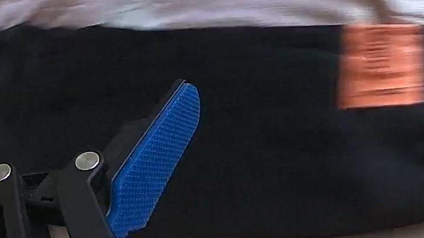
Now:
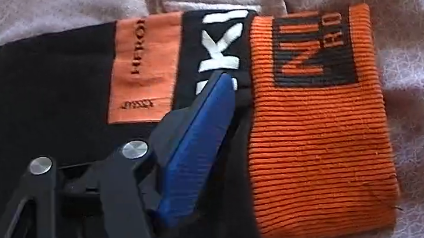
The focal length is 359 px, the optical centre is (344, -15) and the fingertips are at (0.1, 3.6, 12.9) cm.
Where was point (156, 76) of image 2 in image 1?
[402, 70]
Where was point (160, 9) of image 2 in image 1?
[388, 20]
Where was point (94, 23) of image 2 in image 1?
[312, 23]
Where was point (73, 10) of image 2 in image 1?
[279, 9]
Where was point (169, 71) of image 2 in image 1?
[415, 67]
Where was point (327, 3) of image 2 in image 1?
out of view
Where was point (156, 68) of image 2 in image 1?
[401, 65]
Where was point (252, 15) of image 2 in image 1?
out of view
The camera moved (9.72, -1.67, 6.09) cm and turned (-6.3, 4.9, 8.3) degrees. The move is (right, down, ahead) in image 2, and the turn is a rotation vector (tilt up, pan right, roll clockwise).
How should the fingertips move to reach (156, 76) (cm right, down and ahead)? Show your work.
Match in image 1: (402, 70)
Lens distortion: too large to triangulate
Depth ≈ 13.5 cm
Right of the camera ≈ -8.1 cm
Down from the camera ≈ 3.9 cm
From the fingertips = (right, down, depth) − fingertips = (-8.1, 3.9, 13.5) − (0.1, 3.6, 12.9) = (-8.2, 0.3, 0.6) cm
Is that point where the fingertips would close? no
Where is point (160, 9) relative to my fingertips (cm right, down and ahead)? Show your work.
Match in image 1: (388, 20)
Lens distortion: too large to triangulate
Depth ≈ 15.4 cm
Right of the camera ≈ -8.8 cm
Down from the camera ≈ 1.1 cm
From the fingertips = (right, down, depth) − fingertips = (-8.8, 1.1, 15.4) − (0.1, 3.6, 12.9) = (-8.9, -2.5, 2.5) cm
Is that point where the fingertips would close? no
